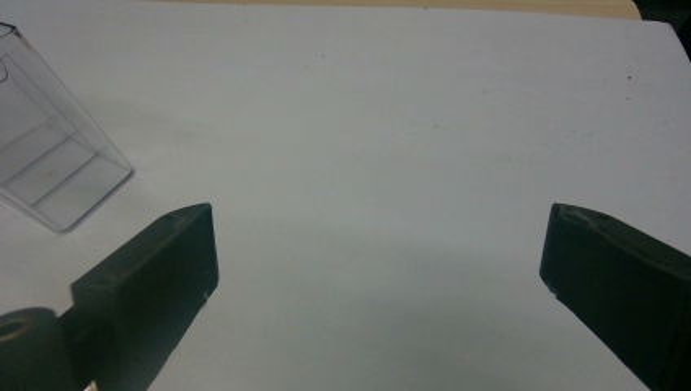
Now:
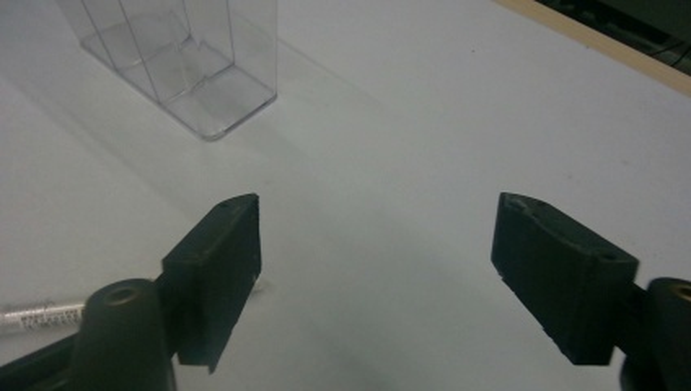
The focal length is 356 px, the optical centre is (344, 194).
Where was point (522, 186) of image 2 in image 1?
[392, 155]
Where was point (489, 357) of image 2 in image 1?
[394, 324]
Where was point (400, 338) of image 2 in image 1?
[304, 343]
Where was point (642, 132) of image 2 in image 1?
[493, 60]
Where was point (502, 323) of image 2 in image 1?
[400, 287]
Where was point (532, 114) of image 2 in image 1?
[388, 88]
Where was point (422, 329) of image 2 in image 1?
[324, 326]
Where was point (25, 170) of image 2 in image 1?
out of view
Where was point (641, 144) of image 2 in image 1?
[494, 70]
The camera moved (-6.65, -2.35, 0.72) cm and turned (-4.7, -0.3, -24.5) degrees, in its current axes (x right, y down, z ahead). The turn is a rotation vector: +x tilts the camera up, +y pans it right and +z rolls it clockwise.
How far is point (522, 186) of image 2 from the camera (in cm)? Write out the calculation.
Same point in image 1: (392, 155)
Lens distortion: small
Without the rotation = (392, 155) rotated by (4.7, 0.3, 24.5) degrees = (412, 150)
Shift in x = 412 - 522 = -110 px
Pixels from centre = 412 - 344 = 68 px
Depth = (focal length * move right - pixels from centre * move ahead) / shift = (356 * (-6.65) - 68 * 0.72) / (-110) = (-2367.4 - 48.96) / (-110) = -2416.36 / (-110) = 22.0 cm
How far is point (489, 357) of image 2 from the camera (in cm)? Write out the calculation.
Same point in image 1: (394, 324)
Lens distortion: small
Without the rotation = (394, 324) rotated by (4.7, 0.3, 24.5) degrees = (344, 302)
Shift in x = 344 - 489 = -145 px
Pixels from centre = 344 - 344 = 0 px
Depth = (focal length * move right - pixels from centre * move ahead) / shift = (356 * (-6.65) - 0 * 0.72) / (-145) = (-2367.4 - 0) / (-145) = -2367.4 / (-145) = 16.3 cm
